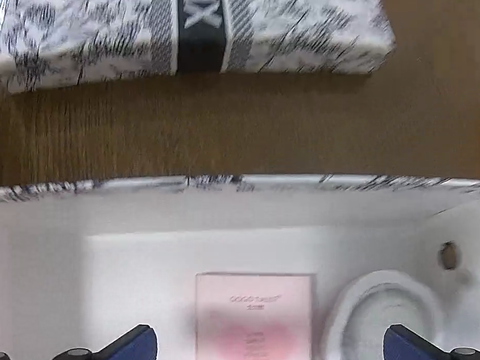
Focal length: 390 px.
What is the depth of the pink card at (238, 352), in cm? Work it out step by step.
True span ≈ 7.1 cm
Opposite edges: (195, 352), (312, 353)
Span in pixels = √((312 − 195)² + (353 − 352)²) = 117 px
Distance = focal length × true span ÷ span in pixels = 390 × 7.1 ÷ 117 = 23.7 cm
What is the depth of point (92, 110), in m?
0.23
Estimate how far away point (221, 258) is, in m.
0.23
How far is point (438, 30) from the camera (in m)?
0.31
